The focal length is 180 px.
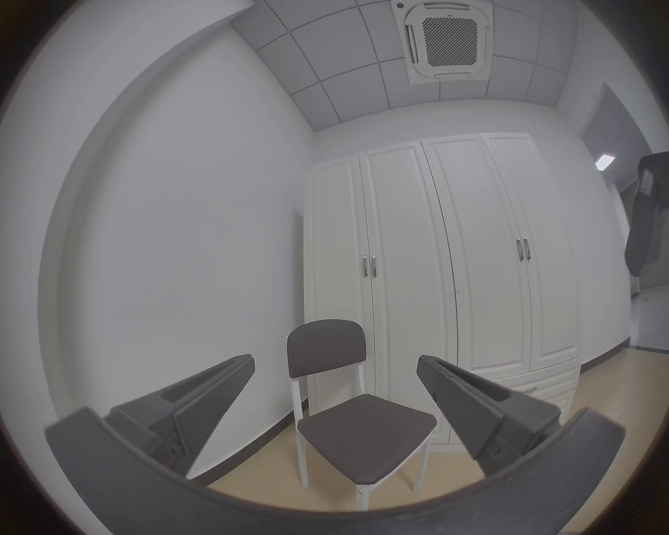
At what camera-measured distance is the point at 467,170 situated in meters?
0.788

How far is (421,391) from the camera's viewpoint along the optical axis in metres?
0.721

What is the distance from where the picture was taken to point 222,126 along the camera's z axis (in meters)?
0.795

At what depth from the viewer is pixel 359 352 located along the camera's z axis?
30.64 inches

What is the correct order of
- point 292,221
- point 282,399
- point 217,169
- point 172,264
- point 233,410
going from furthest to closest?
point 292,221 → point 282,399 → point 217,169 → point 233,410 → point 172,264

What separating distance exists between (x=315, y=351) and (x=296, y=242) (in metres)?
0.971

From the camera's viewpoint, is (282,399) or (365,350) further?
(282,399)

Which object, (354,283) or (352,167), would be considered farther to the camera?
(352,167)

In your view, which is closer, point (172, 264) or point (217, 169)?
point (172, 264)

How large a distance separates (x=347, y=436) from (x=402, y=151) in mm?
1381

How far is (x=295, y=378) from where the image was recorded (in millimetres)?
604

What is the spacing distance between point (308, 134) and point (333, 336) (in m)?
2.143

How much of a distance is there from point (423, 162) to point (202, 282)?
4.234ft

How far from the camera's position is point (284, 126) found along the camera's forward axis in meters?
1.394

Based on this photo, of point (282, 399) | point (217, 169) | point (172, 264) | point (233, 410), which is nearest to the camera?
point (172, 264)

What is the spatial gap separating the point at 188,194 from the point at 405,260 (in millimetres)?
1064

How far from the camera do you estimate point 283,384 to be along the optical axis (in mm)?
1061

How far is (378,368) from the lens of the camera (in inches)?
32.41

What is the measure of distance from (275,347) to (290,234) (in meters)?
0.822

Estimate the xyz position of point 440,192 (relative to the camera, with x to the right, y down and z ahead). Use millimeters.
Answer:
(552, -394, 836)

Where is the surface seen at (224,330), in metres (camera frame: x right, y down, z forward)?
(-0.527, 0.302, 0.765)

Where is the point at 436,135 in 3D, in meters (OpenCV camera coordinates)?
(0.998, -1.293, 1.404)

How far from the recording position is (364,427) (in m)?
0.483
